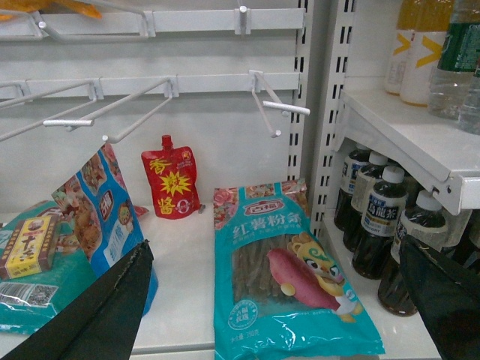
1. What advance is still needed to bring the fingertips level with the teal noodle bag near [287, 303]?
I'd say 18.4cm.
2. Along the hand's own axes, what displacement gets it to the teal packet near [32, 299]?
Shift 28.2cm left, 25.2cm down and 18.4cm forward.
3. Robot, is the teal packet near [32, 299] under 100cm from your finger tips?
Yes
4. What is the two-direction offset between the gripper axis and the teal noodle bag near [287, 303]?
Move the gripper 4.6cm right and 26.0cm down.
